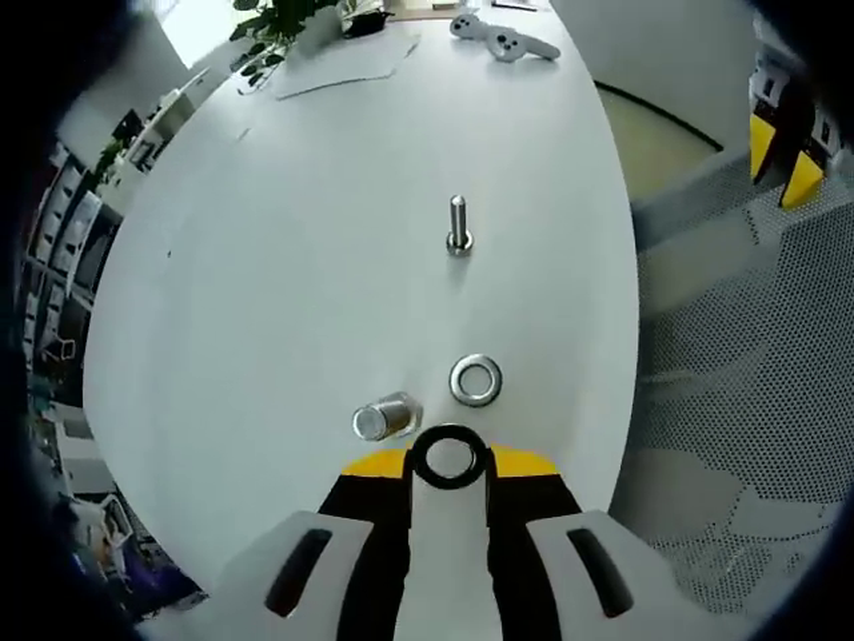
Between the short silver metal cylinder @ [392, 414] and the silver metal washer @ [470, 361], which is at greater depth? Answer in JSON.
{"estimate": "silver metal washer"}

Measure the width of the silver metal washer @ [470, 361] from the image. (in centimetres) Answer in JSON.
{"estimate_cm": 3.7}

